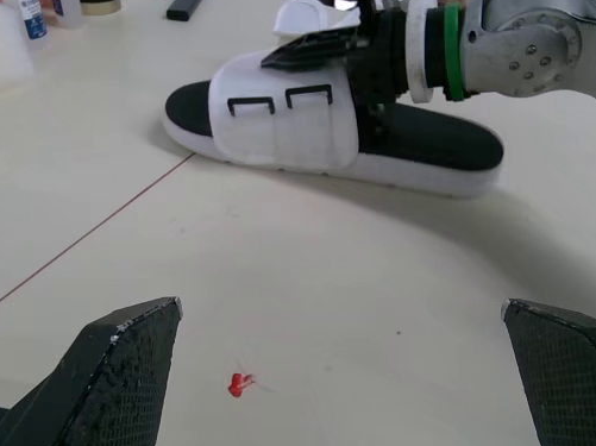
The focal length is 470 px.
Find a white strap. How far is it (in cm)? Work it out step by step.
Position in the image: (312, 134)
Edges: (209, 110), (353, 110)
Size in the image = 353 - 209 = 144 px
True size ~ 10.0 cm
Depth = focal length * true size / size in the image = 470 * 10.0 / 144 = 32.6 cm
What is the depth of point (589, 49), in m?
0.254
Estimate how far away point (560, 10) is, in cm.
25.1
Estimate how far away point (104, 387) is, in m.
0.066
